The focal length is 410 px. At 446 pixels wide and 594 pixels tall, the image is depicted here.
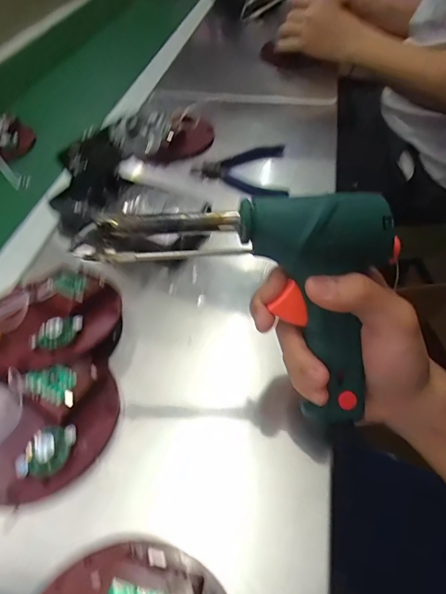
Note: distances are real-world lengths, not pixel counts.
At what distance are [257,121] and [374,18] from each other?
1.339ft

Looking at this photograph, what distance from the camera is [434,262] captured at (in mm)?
998

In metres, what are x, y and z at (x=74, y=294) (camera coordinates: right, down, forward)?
(-0.122, -0.002, 0.338)

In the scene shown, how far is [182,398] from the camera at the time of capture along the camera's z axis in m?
0.452

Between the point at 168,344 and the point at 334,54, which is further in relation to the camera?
the point at 334,54

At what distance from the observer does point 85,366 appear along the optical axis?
30.5 cm

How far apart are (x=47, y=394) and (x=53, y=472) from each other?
0.171 feet

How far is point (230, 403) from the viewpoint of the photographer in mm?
451

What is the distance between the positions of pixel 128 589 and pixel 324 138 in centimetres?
67.6

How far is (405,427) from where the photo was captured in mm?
283

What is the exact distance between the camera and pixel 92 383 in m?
0.301

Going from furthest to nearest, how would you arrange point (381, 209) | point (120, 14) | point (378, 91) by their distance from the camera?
point (120, 14) → point (378, 91) → point (381, 209)

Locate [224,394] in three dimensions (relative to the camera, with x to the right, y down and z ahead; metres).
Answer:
(0.002, 0.106, 0.447)

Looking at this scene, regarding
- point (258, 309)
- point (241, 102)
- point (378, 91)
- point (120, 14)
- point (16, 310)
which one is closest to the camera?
point (258, 309)

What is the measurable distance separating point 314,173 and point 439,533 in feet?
1.929

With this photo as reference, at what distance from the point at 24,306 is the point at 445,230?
877 mm

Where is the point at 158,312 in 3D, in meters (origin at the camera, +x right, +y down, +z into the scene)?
(-0.066, 0.016, 0.418)

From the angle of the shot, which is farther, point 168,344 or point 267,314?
point 168,344

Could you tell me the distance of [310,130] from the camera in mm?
686

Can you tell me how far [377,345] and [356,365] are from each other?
0.022 m

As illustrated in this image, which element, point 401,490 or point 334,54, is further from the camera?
point 334,54

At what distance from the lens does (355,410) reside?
26.7 centimetres

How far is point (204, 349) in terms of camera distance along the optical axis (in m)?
0.431
